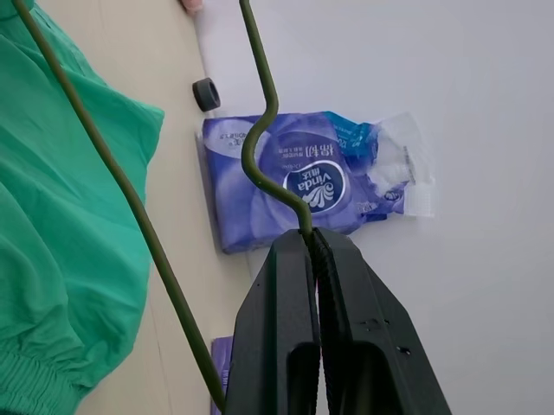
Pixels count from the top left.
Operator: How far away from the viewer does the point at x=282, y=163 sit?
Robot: 61.5 centimetres
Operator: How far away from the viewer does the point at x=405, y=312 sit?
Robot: 6.7 centimetres
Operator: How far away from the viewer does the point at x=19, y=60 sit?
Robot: 24.8 centimetres
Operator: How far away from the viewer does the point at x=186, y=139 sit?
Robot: 57.8 centimetres
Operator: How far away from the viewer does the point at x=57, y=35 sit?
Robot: 28.1 centimetres
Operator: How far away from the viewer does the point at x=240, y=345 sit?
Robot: 6.1 centimetres
